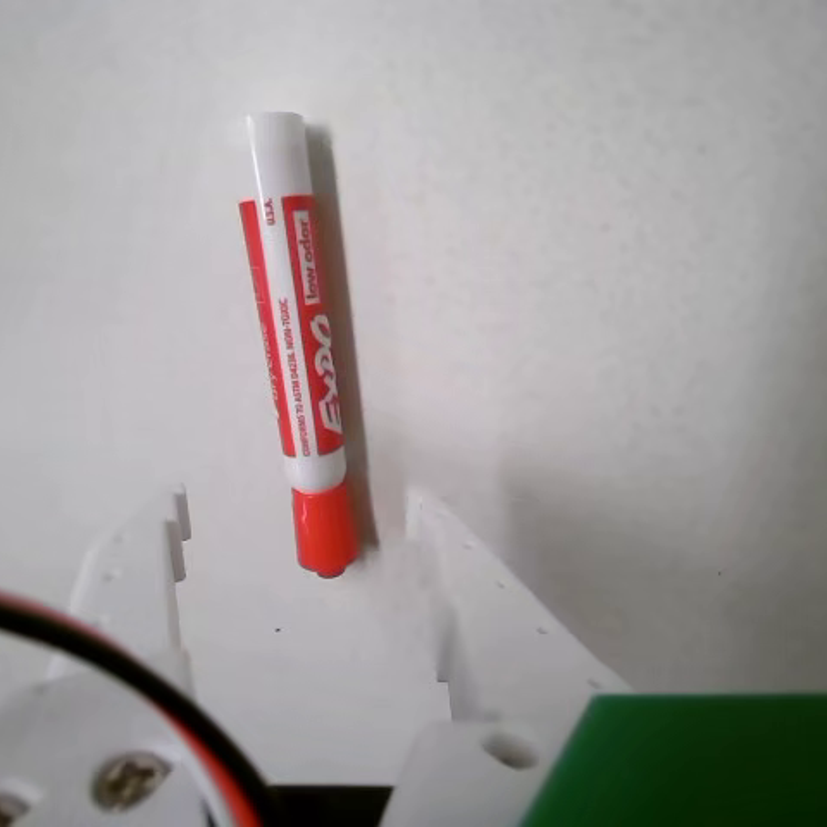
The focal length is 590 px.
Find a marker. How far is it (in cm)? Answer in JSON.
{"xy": [279, 214], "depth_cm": 13.6}
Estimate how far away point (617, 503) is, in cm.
15.6
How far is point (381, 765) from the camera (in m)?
0.206
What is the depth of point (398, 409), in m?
0.162
